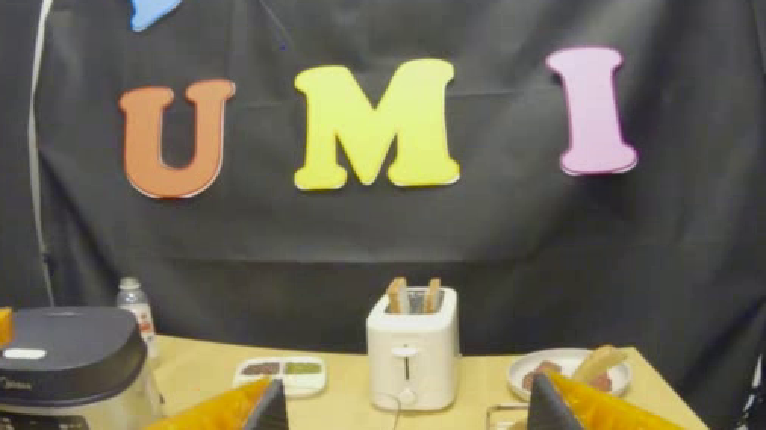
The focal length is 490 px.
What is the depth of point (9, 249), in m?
1.030
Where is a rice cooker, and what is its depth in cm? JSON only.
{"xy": [67, 386], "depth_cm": 37.1}
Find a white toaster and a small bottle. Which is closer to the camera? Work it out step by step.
White toaster: pixel (411, 338), depth ≈ 65.1 cm
Small bottle: pixel (133, 300), depth ≈ 78.1 cm
Comparison: 65.1 < 78.1
Closer to the camera: white toaster
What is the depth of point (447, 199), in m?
1.014
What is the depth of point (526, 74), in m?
1.002
